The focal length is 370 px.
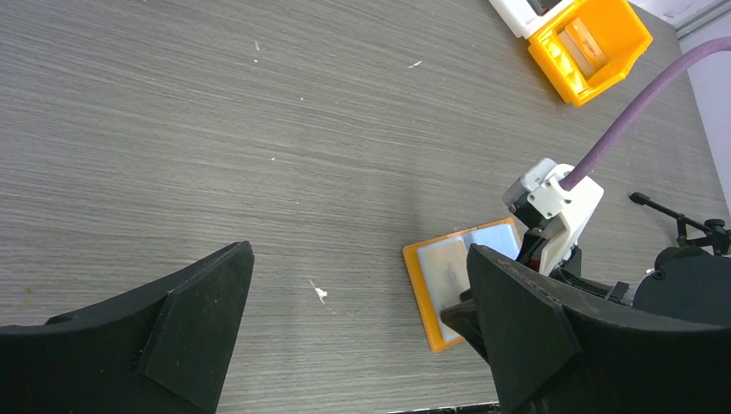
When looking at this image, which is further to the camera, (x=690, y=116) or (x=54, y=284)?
(x=690, y=116)

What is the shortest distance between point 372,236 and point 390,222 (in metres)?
0.025

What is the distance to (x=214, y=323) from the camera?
11.2 centimetres

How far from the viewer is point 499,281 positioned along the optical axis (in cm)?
11.5

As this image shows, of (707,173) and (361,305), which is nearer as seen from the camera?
(361,305)

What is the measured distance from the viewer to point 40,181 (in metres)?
0.261

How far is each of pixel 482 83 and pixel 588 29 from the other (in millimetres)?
270

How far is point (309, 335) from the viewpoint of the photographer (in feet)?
1.014

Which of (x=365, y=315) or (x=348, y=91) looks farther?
(x=348, y=91)

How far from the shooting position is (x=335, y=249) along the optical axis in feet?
1.114

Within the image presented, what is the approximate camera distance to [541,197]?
22.3cm

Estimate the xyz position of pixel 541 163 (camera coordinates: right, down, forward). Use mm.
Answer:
(111, -28, 233)

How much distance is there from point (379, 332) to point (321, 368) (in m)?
0.060

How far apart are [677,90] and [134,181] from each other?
0.941 m

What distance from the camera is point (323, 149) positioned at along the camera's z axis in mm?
363

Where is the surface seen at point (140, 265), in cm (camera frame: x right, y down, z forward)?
(-16.6, 4.2, 27.3)

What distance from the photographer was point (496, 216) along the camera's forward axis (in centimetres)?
43.4

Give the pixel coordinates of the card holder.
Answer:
(443,272)
